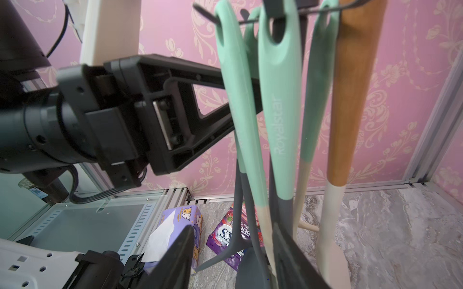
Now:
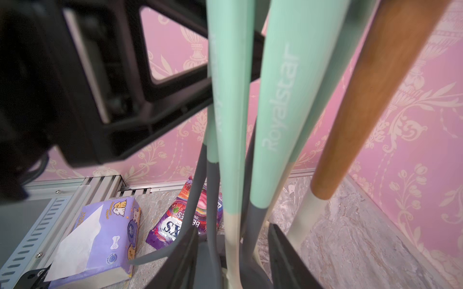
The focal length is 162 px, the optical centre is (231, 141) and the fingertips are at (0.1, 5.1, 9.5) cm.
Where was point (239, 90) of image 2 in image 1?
[249, 121]
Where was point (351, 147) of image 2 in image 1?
[346, 141]
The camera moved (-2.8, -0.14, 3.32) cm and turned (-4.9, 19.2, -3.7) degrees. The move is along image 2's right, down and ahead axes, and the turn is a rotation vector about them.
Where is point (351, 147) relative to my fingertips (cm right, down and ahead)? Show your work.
Match in image 1: (346, 141)
Lens distortion: small
Corrected for the turn = (346, 141) rotated by (4.9, -19.2, 3.7) degrees = (278, 133)
Parallax in x = 278 − 351 = -73 px
Pixels from centre = 278 − 231 = 47 px
Depth = (focal length × move right − pixels from centre × move ahead) ÷ parallax = (162 × (-2.8) − 47 × 3.32) ÷ (-73) = (-453.6 − 156.04) ÷ (-73) = -609.64 ÷ (-73) = 8.4 cm
Right of the camera = (x − centre x) × depth ÷ focal length = (351 − 231) × 8.4 ÷ 162 = 6.2 cm
Down from the camera = (y − centre y) × depth ÷ focal length = (147 − 141) × 8.4 ÷ 162 = 0.3 cm
Offset = (right, down, depth) − fingertips = (6.2, 0.3, 8.4) − (0.1, 5.1, 9.5) = (6.1, -4.8, -1.1) cm
Between the fingers? no
